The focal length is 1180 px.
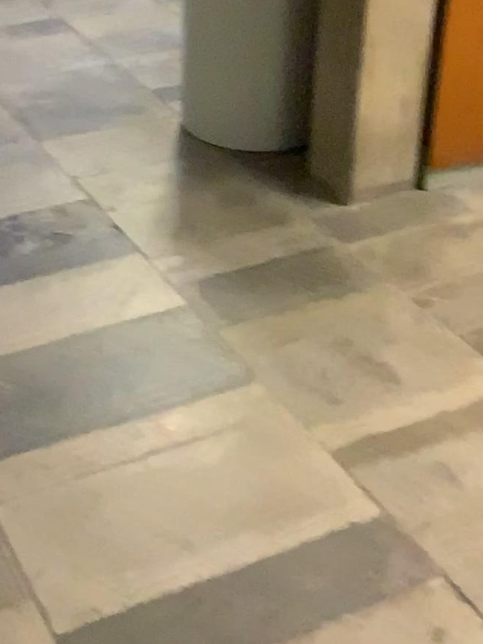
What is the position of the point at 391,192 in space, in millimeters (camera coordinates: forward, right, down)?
(3036, 383, -329)

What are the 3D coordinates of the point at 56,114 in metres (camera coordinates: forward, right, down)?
(3.43, -0.54, -0.61)

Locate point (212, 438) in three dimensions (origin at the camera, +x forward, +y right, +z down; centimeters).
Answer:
(225, -5, 21)

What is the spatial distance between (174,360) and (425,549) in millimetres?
668

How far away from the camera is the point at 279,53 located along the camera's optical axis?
10.1 feet

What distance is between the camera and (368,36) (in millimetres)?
2772

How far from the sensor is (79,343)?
2.48 meters

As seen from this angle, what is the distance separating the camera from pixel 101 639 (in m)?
1.84

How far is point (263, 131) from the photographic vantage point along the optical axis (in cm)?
321

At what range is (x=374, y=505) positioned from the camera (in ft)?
6.94

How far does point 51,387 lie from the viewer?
235 cm

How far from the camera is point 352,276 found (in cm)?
275

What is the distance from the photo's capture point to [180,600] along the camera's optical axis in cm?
191
